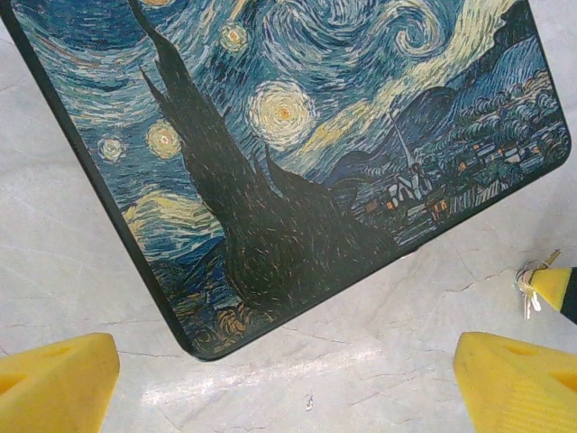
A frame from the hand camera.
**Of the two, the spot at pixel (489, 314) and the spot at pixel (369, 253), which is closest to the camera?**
spot at pixel (369, 253)

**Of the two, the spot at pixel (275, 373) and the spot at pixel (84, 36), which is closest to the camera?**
spot at pixel (84, 36)

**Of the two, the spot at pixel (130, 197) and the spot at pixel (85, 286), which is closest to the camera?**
spot at pixel (130, 197)

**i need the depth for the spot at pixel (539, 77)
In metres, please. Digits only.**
0.195

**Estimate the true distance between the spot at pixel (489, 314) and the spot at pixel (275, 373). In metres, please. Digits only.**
0.190

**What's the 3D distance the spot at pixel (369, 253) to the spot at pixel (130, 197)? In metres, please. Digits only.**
0.113

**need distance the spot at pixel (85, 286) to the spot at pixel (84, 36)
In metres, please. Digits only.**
0.151

